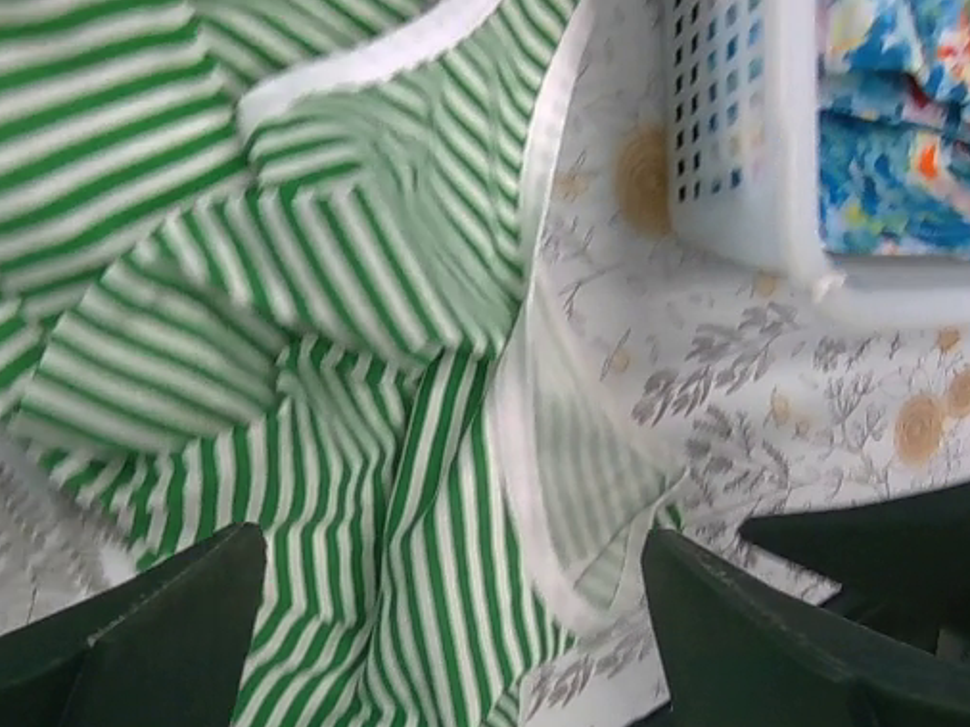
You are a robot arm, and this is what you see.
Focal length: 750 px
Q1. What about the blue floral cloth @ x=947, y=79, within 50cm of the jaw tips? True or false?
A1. True

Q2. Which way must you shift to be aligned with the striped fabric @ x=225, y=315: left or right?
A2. Left

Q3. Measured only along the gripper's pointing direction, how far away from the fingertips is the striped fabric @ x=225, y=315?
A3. 0.078m

